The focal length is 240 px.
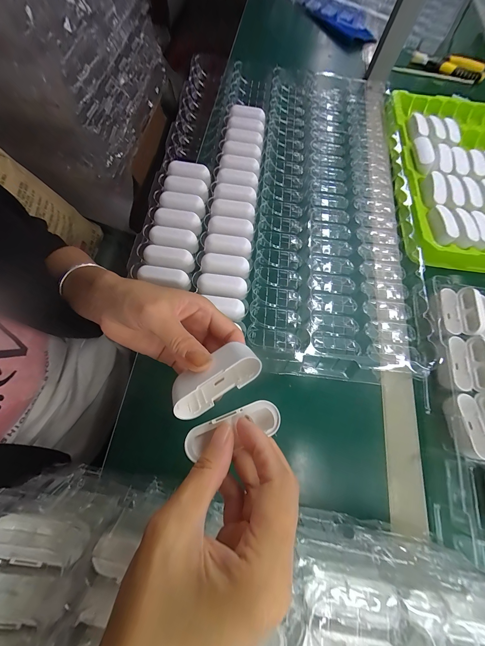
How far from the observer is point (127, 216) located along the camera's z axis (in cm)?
96.1

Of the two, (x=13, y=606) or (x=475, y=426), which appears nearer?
(x=13, y=606)

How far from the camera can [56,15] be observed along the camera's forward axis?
0.488 m

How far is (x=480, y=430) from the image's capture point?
26.9cm

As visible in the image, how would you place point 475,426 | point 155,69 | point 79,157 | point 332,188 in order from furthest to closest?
1. point 155,69
2. point 79,157
3. point 332,188
4. point 475,426

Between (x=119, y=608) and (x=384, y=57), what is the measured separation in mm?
768

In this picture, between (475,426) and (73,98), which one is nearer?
(475,426)

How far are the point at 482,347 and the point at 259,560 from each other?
33.8 centimetres

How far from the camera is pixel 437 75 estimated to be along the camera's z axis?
0.564 metres

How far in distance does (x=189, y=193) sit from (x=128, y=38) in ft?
2.549

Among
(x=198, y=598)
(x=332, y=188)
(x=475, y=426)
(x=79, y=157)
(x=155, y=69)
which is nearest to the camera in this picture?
(x=198, y=598)

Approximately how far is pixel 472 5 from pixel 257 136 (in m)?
0.846

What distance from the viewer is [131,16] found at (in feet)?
2.306

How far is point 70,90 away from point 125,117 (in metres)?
0.253

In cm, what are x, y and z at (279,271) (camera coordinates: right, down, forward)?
(5.2, -7.3, 34.3)

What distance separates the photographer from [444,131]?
429 millimetres

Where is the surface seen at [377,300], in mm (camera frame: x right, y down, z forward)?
(188, -32, 338)

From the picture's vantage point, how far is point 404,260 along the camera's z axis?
358mm

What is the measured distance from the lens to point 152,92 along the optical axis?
87.1 cm

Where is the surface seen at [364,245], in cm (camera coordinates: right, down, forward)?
(18.3, -11.6, 36.5)

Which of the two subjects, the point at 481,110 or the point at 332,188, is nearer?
the point at 332,188

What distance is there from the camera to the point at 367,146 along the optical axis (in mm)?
452

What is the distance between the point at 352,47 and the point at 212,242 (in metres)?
0.688
